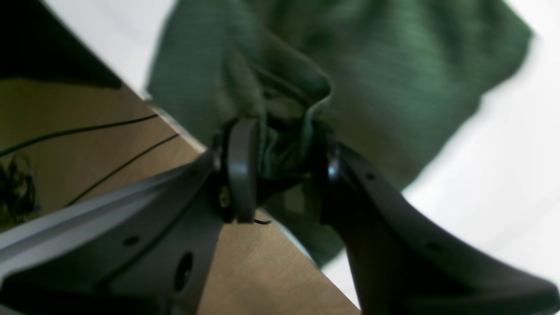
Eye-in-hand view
- between the spot at pixel (537, 74) and the spot at pixel (54, 201) which is further from camera
- the spot at pixel (54, 201)
- Find which of the spot at pixel (122, 141) and the spot at pixel (480, 134) lies farther from the camera.
- the spot at pixel (122, 141)
- Looking at this photo, what's the depth of the spot at pixel (242, 262)? Report lengths in millimetres. No need to be exact.
- 1215 mm
